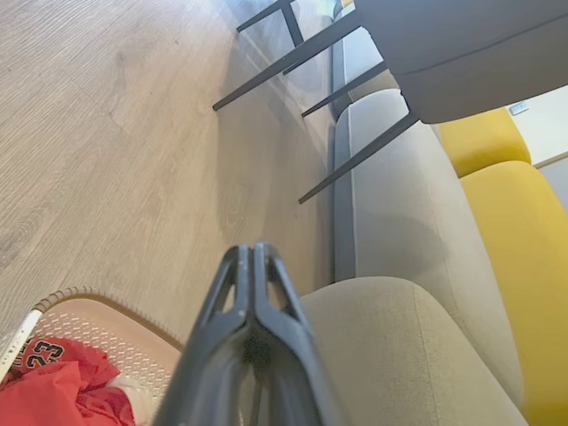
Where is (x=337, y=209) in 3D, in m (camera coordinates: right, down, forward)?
(0.177, -0.013, 1.447)

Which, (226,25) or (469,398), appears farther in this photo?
(226,25)

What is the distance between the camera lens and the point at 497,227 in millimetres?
1914

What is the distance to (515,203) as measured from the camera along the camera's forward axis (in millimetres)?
1950

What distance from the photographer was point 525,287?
1668 millimetres

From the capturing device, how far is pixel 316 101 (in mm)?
1893

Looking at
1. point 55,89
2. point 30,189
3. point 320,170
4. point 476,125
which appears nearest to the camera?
point 30,189

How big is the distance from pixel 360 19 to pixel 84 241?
801 millimetres

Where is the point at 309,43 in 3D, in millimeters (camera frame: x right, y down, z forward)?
(63, -427, 1062)

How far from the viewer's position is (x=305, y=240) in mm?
1245

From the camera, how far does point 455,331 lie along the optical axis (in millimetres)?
741

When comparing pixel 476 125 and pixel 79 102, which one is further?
pixel 476 125

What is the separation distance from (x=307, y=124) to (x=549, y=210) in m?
1.12

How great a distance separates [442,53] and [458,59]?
39mm

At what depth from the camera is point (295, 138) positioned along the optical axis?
150.0 centimetres

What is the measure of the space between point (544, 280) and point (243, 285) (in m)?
1.85

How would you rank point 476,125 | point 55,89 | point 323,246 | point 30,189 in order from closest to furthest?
point 30,189 → point 55,89 → point 323,246 → point 476,125

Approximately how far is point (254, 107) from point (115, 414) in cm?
101.3

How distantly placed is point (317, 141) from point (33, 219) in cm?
124.5

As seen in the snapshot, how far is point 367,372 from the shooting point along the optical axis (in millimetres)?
640

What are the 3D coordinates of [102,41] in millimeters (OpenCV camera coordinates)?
(-375, -355, 848)

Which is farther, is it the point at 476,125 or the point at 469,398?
the point at 476,125

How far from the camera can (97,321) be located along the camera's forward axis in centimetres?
46.1
